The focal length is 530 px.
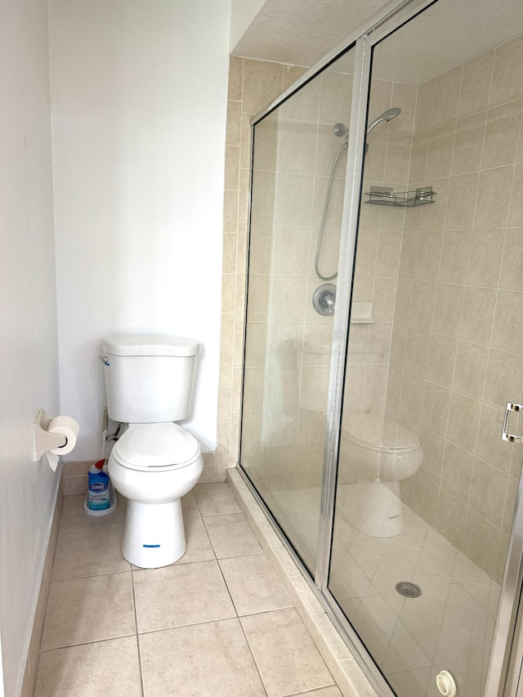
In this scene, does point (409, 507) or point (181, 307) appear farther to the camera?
point (181, 307)

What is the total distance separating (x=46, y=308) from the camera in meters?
2.05

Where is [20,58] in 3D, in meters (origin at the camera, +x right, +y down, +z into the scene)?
(-0.68, -0.82, 1.51)

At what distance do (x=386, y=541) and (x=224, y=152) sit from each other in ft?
6.17

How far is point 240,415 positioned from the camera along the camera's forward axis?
280cm

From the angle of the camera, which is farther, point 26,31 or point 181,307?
point 181,307

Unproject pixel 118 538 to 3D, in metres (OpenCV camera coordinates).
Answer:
(-0.61, 0.82, 2.28)

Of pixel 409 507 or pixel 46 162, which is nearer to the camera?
pixel 409 507

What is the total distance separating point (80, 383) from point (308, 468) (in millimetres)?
1207

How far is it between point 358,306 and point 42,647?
144 centimetres

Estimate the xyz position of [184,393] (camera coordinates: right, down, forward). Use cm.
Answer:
(-36, 21, 248)

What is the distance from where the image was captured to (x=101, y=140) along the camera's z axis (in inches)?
93.6

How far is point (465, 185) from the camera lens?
4.35 feet

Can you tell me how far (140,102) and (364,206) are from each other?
1380 mm

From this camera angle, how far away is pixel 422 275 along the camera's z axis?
4.73 ft

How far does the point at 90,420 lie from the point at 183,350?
2.04ft

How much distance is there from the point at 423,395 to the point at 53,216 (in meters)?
1.77

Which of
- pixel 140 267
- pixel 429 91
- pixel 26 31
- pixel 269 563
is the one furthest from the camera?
pixel 140 267

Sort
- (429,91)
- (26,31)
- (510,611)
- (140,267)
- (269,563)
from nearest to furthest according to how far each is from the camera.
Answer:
1. (510,611)
2. (429,91)
3. (26,31)
4. (269,563)
5. (140,267)

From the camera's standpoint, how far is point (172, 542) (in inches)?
83.6

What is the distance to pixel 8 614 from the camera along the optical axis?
1203mm

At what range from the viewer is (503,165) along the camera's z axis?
1.26 m

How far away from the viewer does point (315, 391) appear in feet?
6.38
